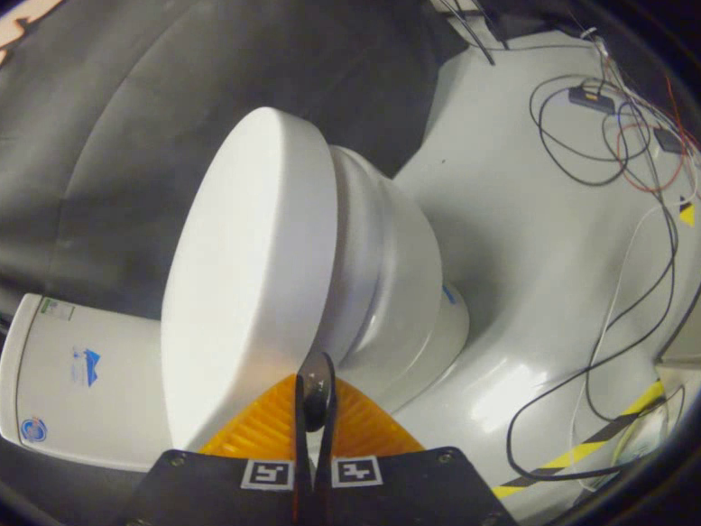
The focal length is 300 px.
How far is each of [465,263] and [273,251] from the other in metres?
0.401

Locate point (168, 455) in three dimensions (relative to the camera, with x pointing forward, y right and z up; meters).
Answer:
(0.057, -0.051, -0.066)

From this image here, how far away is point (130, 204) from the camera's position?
0.509 m

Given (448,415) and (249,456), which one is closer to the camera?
(249,456)

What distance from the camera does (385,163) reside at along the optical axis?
0.700 meters

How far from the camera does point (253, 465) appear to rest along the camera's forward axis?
0.062 m

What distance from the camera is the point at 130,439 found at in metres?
0.249

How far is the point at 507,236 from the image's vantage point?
1.376 feet

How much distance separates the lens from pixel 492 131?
20.41 inches

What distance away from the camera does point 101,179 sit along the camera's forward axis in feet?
1.442

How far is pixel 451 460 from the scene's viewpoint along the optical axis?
0.065 meters

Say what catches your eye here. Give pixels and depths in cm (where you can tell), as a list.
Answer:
- bowl [400, 268]
- toilet lid [245, 276]
- tank [88, 379]: 27.9 cm
- yellow-and-black striped tape [585, 449]
- floor [521, 231]: 40.1 cm

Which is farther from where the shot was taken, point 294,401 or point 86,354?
point 86,354

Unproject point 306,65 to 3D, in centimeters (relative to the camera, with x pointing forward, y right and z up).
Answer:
(46.4, -7.1, 45.8)

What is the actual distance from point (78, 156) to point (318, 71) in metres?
0.545

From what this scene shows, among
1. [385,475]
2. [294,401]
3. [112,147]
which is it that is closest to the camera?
[385,475]

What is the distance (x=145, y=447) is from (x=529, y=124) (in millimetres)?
900

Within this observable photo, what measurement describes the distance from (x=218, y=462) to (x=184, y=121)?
2.025 feet
